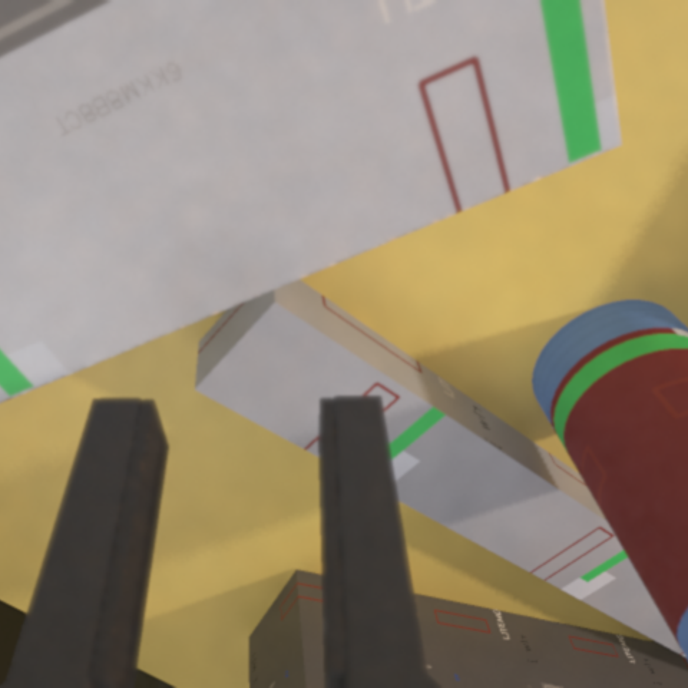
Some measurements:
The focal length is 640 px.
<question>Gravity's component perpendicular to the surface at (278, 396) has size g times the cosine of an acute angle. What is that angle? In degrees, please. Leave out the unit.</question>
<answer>0</answer>
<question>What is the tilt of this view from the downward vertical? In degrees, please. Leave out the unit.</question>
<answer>36</answer>
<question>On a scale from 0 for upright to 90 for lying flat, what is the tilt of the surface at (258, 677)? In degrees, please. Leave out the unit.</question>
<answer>0</answer>
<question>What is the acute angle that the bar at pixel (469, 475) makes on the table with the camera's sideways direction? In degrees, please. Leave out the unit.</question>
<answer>42</answer>
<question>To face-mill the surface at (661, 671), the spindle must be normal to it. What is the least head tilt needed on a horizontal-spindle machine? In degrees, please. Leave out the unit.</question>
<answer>0</answer>
